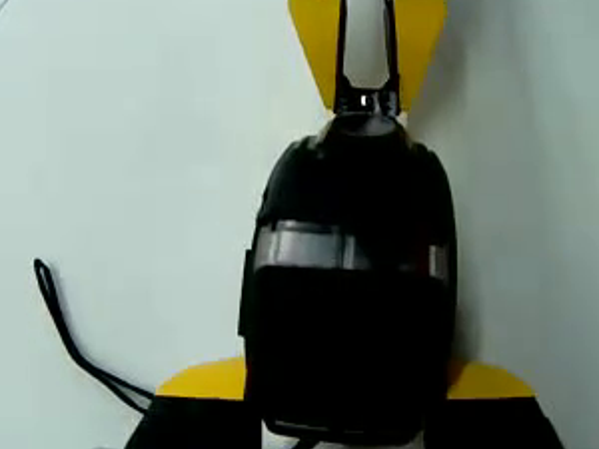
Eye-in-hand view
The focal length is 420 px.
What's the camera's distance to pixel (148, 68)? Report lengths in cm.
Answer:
Approx. 22.5 centimetres.
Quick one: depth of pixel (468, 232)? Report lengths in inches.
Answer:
Approx. 6.6 inches.
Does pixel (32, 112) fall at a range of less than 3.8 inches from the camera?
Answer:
No.
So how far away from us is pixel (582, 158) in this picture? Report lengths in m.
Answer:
Approx. 0.169 metres.
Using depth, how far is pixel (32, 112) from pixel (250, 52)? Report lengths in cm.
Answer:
Approx. 15.2 centimetres.
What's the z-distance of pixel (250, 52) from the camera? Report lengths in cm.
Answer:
Approx. 21.7 centimetres.
